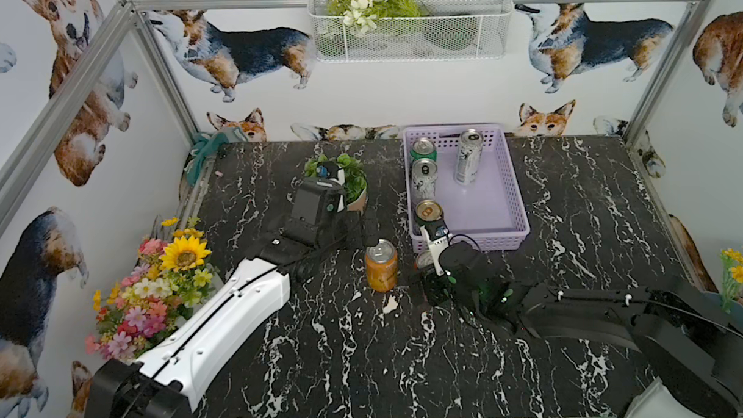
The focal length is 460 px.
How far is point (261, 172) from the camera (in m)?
1.182
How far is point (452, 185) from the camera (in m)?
1.145
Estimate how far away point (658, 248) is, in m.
1.026
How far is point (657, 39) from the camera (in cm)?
106.2
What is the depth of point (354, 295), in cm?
95.8
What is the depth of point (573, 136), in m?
1.266
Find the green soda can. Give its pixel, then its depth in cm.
(423, 147), 107.4 cm
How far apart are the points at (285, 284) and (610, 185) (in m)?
0.901
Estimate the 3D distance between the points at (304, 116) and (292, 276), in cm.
71.4
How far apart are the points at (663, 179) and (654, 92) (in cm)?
22.3
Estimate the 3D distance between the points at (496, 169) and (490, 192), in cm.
6.2
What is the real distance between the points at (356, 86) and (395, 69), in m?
0.107
